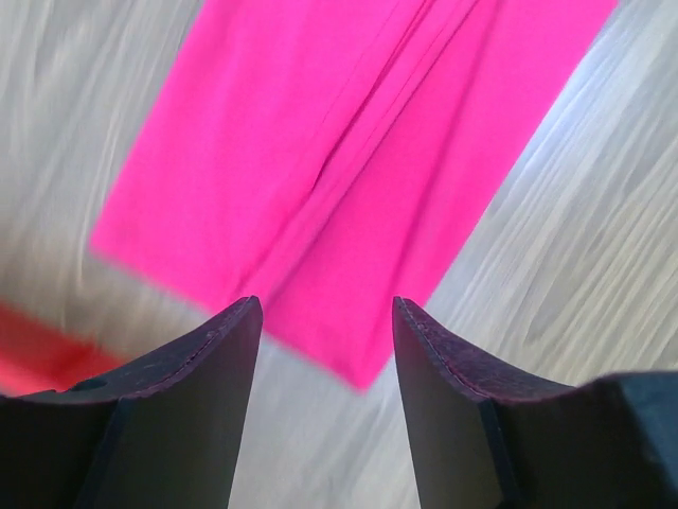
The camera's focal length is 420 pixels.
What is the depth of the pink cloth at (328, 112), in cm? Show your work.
Physical size ≈ 20.7 cm
Edge pixels: (187, 40), (491, 196)
Apparent size = sqrt((491 - 187)^2 + (196 - 40)^2) = 342 px
Depth = focal length * physical size / apparent size = 420 * 20.7 / 342 = 25.4 cm
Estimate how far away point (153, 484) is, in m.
0.070
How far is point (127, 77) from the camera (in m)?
0.251
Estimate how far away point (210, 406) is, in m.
0.095
